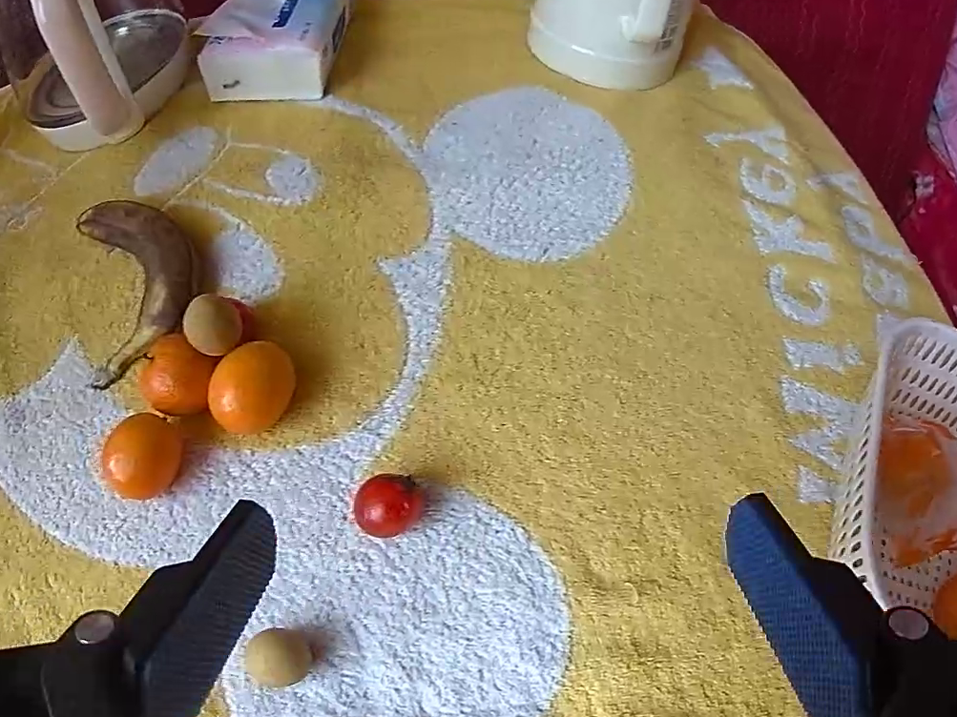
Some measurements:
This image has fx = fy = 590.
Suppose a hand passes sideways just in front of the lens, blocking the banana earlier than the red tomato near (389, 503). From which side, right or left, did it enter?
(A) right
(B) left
B
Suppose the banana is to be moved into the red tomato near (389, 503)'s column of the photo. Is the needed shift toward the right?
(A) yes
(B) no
A
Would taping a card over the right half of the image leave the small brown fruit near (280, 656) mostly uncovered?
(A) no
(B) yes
B
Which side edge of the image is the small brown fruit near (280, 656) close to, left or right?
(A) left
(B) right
A
